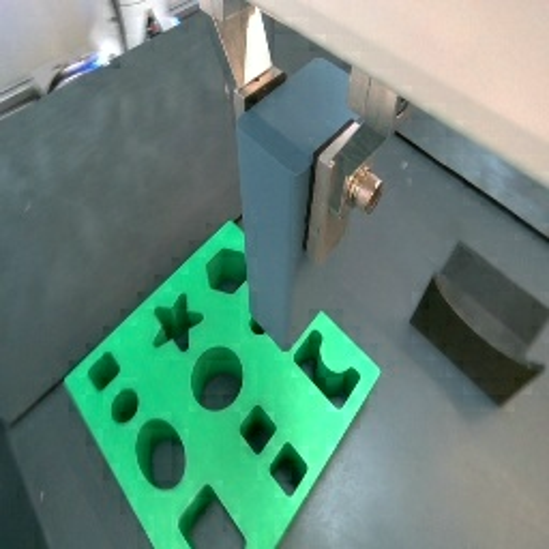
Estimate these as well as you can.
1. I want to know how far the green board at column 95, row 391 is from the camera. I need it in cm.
Its depth is about 33.6 cm.
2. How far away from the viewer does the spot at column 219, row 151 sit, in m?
It's 0.485 m away.
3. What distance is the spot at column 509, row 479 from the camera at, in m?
I'd estimate 0.343 m.
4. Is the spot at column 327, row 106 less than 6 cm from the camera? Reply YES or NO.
NO
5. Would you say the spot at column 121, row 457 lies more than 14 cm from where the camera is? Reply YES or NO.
YES
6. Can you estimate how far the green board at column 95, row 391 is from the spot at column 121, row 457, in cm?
It comes to 6.2 cm.
